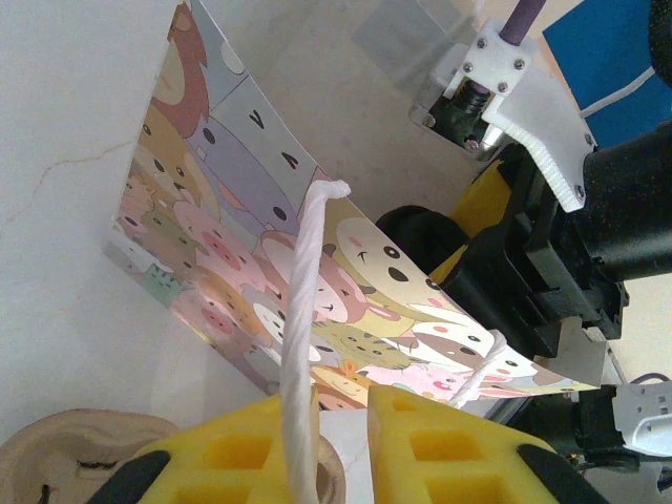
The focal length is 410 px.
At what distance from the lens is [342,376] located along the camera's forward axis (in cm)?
23.9

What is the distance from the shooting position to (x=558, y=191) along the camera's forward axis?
0.159 m

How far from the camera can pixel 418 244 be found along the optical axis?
24.3cm

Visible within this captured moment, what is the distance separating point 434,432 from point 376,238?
6.5cm

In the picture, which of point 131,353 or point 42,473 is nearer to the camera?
point 42,473

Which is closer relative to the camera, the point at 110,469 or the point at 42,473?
the point at 42,473

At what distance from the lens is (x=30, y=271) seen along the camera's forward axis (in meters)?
0.292

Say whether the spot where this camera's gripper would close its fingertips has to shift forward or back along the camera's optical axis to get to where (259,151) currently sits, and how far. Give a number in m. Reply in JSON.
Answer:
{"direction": "forward", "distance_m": 0.036}

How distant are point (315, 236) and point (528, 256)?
0.367 feet

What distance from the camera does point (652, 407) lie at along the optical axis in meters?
0.409

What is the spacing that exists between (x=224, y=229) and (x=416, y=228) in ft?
0.388

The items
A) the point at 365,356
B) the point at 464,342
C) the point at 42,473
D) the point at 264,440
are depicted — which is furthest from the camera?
the point at 42,473

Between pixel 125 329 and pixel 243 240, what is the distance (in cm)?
19.5

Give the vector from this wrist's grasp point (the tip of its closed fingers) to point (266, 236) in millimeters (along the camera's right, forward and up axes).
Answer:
(-29, 70, 41)

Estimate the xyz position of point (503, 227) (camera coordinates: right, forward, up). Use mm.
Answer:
(69, 170, 10)

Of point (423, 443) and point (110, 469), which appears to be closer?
point (423, 443)

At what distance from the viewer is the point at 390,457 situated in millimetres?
62

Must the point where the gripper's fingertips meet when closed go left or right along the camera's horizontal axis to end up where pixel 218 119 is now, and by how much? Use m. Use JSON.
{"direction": "left", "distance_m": 0.039}

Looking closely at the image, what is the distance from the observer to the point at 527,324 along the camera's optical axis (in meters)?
0.177

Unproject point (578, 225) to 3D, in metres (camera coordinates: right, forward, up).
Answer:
(0.098, 0.166, 0.011)

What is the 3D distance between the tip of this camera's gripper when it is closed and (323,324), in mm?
99

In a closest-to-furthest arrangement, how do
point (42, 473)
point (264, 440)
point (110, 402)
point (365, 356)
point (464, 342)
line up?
point (264, 440) < point (464, 342) < point (365, 356) < point (42, 473) < point (110, 402)

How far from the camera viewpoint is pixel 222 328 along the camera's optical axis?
0.993 ft

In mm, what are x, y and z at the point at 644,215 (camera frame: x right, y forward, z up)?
(113, 150, 13)

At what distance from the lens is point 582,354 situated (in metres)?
0.182

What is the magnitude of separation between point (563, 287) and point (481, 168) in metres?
0.117

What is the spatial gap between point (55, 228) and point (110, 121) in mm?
110
